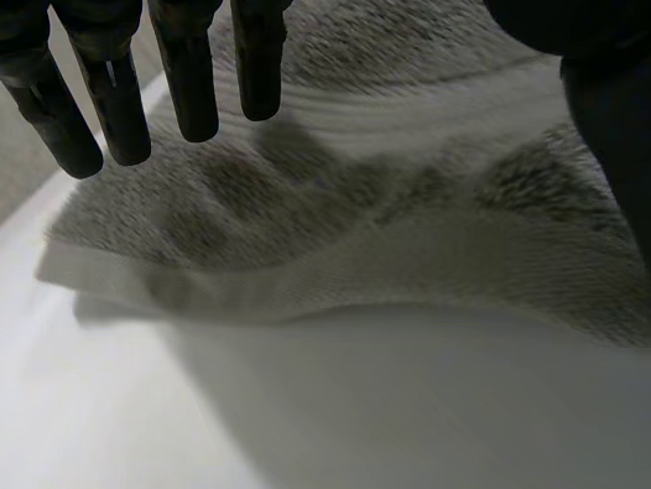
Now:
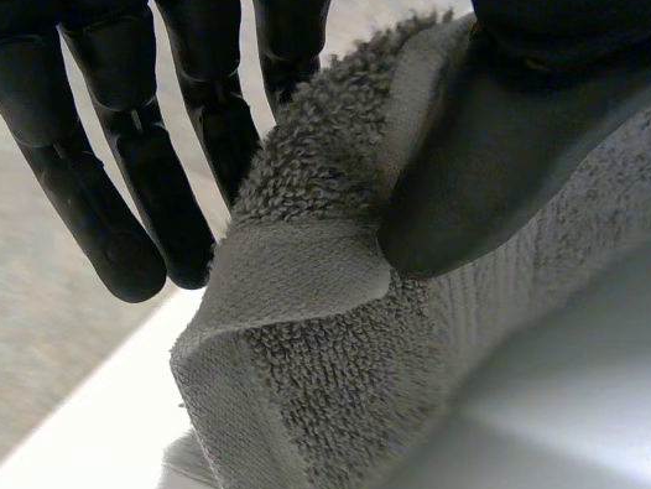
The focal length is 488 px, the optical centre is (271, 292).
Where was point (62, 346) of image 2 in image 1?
out of view
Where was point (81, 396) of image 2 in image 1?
[6, 231]
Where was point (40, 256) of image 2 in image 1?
out of view
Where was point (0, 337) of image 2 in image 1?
out of view
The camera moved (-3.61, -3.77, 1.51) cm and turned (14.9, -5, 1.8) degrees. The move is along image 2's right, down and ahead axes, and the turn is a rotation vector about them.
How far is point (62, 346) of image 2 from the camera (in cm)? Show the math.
In image 1: out of view, so can't triangulate
Depth ≈ 61.3 cm
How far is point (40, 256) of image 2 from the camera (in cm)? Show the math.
In image 1: out of view, so can't triangulate
Depth ≈ 59.6 cm
